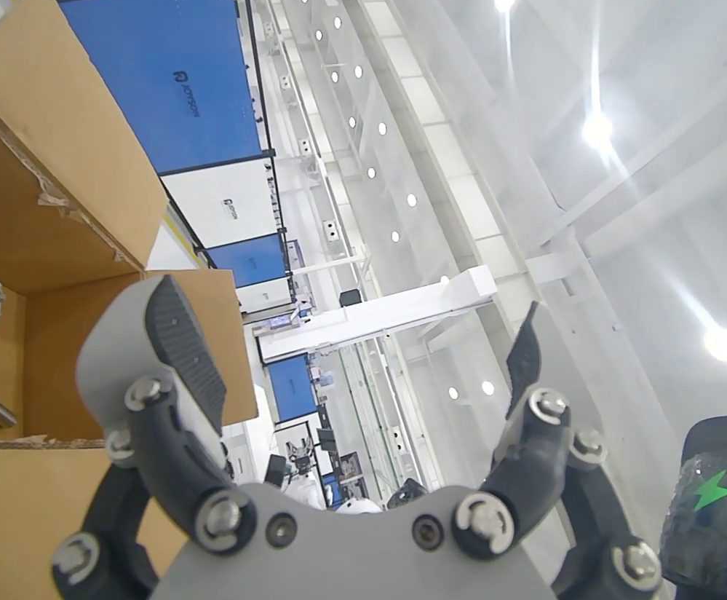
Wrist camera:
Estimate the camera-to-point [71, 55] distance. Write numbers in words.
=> one foot
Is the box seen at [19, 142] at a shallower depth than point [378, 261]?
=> yes
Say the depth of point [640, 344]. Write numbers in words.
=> thirteen feet
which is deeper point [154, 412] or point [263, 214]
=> point [263, 214]
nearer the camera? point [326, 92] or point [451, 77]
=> point [451, 77]
